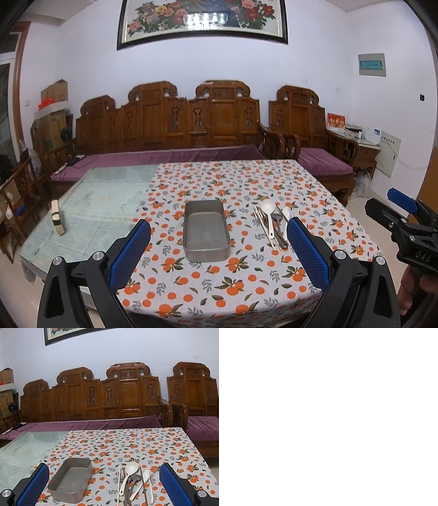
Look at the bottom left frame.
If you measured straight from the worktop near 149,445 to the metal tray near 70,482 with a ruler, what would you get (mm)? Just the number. 449
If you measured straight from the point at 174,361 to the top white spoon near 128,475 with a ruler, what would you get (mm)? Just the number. 1481
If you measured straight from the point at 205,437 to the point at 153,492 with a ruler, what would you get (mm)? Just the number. 800
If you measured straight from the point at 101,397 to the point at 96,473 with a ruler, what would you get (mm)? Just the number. 1207
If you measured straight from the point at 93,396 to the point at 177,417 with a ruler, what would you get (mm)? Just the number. 1010
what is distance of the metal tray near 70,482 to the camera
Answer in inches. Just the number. 19.1
